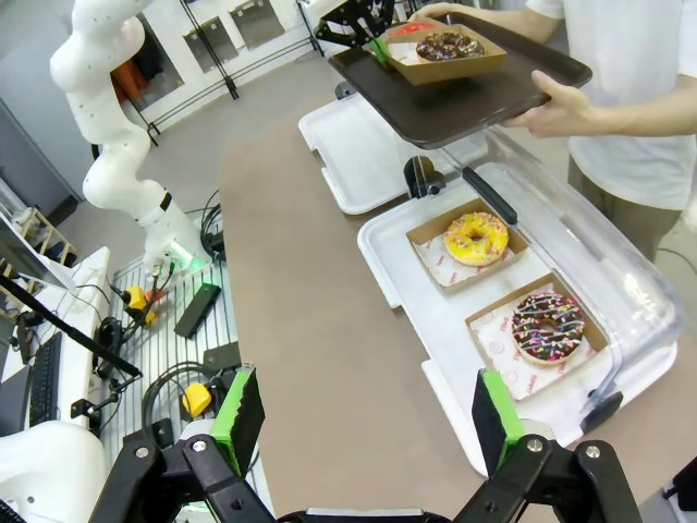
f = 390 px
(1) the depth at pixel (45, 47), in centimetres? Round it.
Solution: 224
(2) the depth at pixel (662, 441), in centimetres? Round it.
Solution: 33
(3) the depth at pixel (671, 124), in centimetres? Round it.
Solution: 37
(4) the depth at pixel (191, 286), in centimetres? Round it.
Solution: 99
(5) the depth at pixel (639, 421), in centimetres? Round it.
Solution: 35
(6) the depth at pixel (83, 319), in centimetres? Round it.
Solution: 94
